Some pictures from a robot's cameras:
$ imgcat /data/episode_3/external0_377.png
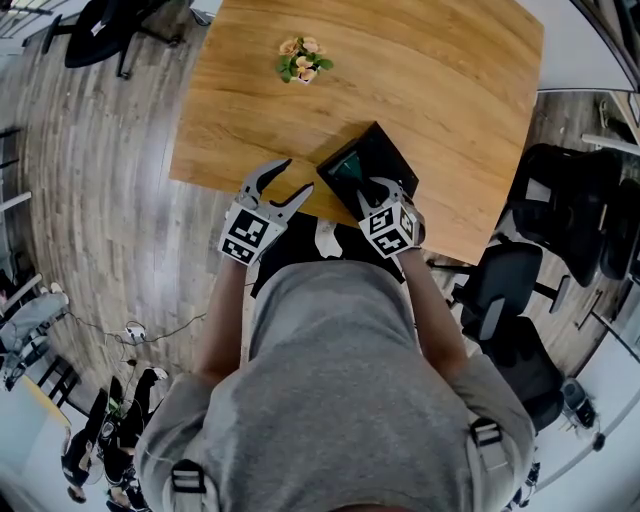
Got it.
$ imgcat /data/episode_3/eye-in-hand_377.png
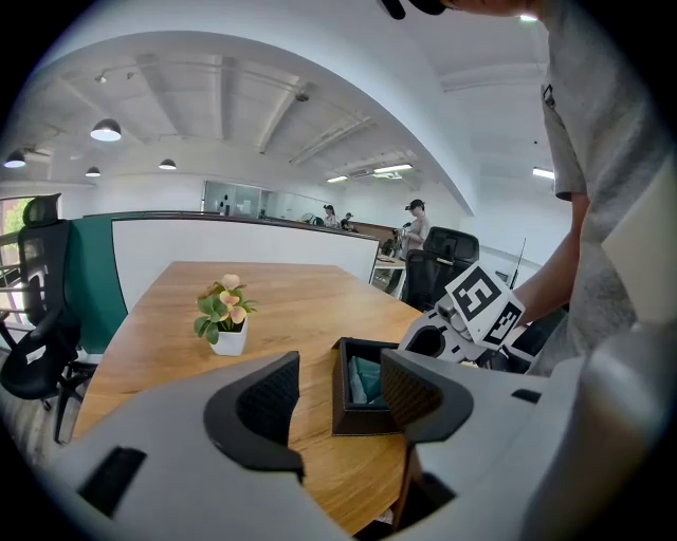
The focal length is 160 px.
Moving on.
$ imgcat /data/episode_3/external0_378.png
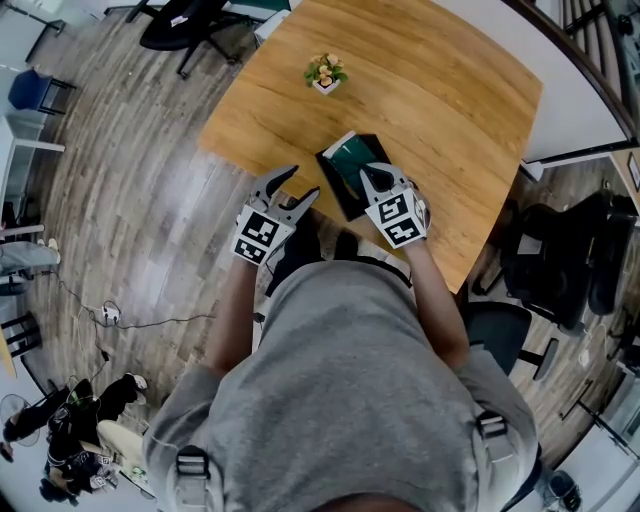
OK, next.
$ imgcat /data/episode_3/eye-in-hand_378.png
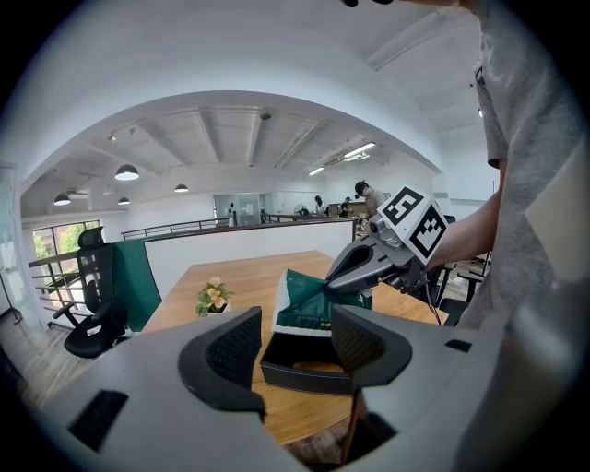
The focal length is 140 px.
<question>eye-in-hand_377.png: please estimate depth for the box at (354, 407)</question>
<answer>0.15 m</answer>
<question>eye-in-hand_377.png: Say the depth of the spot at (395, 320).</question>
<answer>0.54 m</answer>
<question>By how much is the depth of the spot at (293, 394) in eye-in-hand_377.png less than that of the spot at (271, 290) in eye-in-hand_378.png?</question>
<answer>0.50 m</answer>
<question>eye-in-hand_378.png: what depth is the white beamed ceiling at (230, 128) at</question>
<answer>3.27 m</answer>
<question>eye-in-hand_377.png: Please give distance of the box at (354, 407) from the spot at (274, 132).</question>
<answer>5.73 m</answer>
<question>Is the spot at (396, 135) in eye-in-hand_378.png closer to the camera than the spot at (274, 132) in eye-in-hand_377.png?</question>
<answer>yes</answer>
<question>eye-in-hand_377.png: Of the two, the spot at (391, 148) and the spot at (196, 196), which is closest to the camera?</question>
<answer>the spot at (391, 148)</answer>
